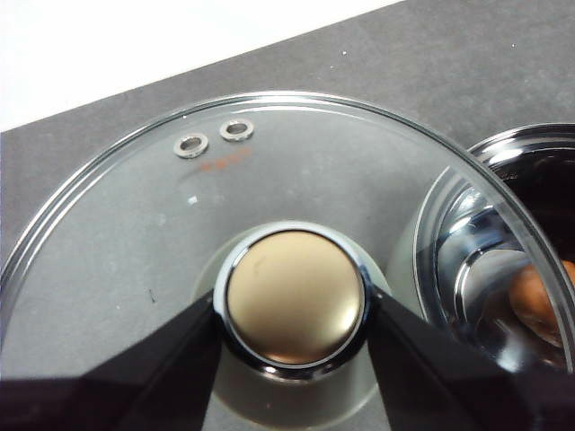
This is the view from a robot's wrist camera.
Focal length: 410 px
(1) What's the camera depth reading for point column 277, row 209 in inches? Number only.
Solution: 18.4
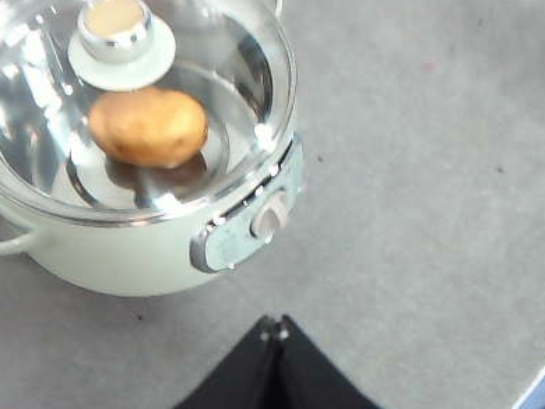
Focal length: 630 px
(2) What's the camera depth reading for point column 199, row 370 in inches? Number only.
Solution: 19.4
